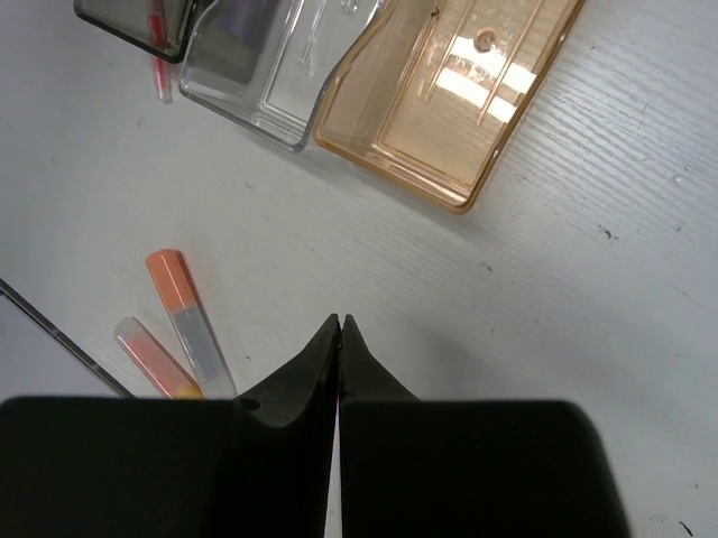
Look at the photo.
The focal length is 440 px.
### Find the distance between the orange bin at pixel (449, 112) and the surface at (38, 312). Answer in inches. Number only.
15.4

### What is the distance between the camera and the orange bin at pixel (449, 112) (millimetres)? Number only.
240

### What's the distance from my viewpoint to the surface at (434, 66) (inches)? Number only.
9.4

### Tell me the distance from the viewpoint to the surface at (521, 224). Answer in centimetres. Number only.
23.7

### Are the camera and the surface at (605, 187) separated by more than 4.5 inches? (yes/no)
Yes

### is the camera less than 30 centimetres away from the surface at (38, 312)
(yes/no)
No

